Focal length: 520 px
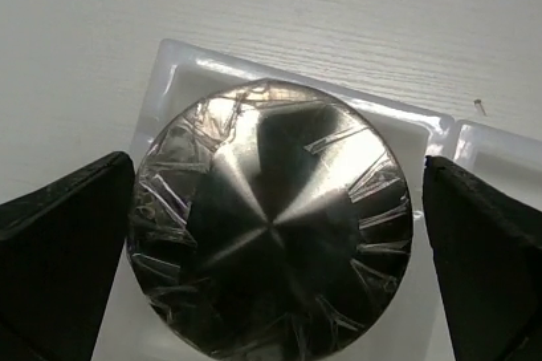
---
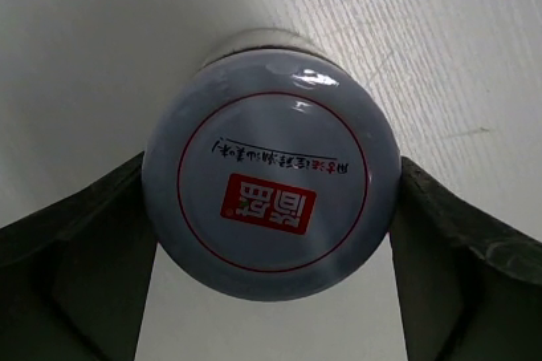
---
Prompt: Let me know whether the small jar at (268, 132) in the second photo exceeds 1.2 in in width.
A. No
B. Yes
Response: B. Yes

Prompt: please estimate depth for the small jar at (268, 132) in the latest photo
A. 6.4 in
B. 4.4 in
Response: B. 4.4 in

